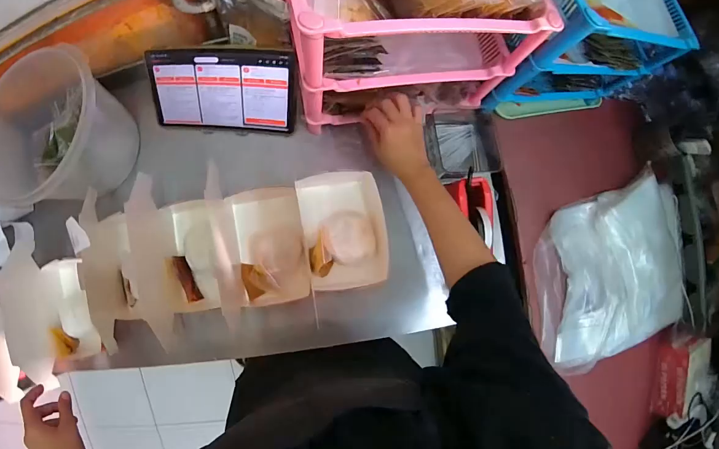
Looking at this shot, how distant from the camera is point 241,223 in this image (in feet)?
2.136

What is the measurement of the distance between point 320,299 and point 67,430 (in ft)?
1.478

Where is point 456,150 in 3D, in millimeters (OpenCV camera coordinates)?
(180, -137, 669)

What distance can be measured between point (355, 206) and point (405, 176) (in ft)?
0.454

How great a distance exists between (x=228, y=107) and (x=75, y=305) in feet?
1.602

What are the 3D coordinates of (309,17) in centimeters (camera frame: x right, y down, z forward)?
(-3.8, -19.7, 31.8)

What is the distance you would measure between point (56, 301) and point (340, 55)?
66.8 centimetres

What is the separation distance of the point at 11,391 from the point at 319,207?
2.356ft

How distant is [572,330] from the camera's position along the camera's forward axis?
0.621m

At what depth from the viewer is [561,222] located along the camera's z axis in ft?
2.071

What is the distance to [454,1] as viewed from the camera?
33.3cm

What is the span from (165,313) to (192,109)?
1.167 ft

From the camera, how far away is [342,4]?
13.77 inches

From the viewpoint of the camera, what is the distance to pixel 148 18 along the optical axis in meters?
0.512

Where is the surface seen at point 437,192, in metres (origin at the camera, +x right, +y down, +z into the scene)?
(0.106, -0.043, 0.501)

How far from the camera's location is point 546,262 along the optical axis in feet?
2.078

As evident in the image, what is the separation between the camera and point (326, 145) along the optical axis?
2.145 ft

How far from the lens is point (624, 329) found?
603 millimetres
